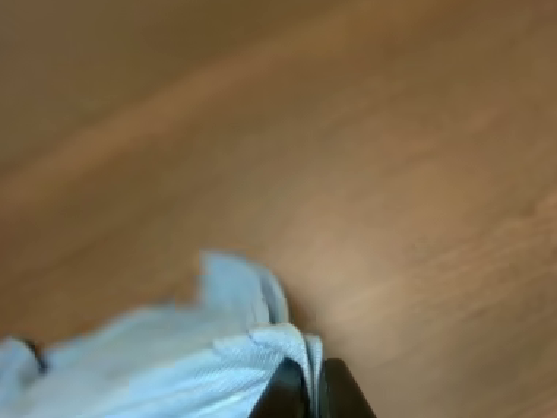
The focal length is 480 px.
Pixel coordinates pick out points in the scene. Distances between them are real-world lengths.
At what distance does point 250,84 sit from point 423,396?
42.2 cm

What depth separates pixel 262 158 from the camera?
1.906ft

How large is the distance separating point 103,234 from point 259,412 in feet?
1.861

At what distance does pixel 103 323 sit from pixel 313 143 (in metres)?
0.323

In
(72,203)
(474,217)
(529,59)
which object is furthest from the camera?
(72,203)

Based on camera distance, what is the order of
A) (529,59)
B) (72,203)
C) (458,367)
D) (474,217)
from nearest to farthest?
(458,367), (474,217), (529,59), (72,203)

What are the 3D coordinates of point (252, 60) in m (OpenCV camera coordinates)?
(-0.033, -0.195, 0.628)

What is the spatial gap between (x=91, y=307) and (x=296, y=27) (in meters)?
0.436

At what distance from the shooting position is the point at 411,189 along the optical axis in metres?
0.530

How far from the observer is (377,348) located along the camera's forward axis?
487 millimetres

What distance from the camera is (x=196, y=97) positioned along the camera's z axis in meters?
0.628

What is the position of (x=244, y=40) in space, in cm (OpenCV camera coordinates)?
(-4.4, -22.6, 63.9)

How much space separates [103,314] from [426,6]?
21.68 inches

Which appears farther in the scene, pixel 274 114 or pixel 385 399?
pixel 274 114

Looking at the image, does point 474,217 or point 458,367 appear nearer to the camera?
point 458,367

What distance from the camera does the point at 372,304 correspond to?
0.501m

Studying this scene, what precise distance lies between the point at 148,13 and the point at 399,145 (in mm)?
331

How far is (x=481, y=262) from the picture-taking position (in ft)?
1.606

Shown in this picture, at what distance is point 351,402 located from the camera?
0.071 meters

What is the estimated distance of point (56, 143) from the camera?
2.141 feet

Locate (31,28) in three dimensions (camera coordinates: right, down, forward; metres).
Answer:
(-0.259, -0.190, 0.516)

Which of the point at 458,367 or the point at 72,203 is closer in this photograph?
the point at 458,367

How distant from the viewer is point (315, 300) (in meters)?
0.516
